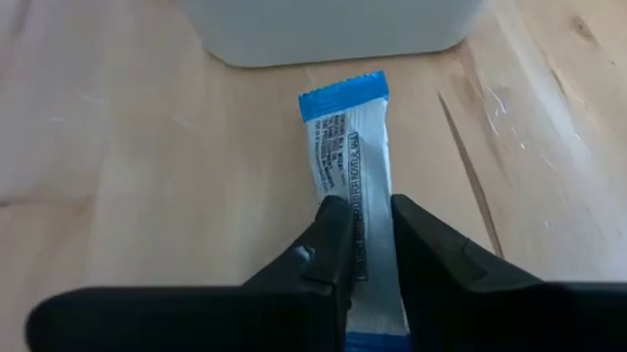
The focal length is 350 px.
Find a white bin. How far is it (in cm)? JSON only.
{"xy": [279, 12], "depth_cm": 12.3}
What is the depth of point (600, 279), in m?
0.115
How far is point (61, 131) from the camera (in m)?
0.131
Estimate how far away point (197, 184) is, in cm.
12.4
